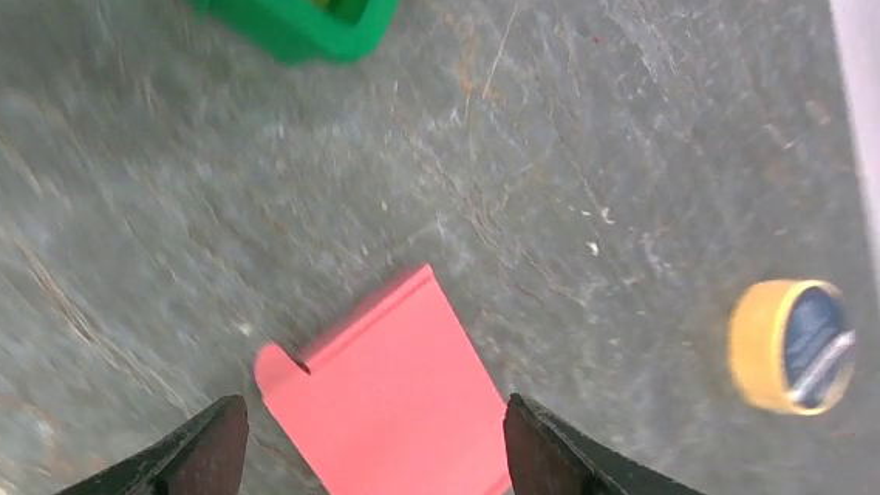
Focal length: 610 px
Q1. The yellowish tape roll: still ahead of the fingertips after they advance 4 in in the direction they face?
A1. Yes

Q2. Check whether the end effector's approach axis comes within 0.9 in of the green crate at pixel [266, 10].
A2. No

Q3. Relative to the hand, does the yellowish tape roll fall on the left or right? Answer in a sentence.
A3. That's right.

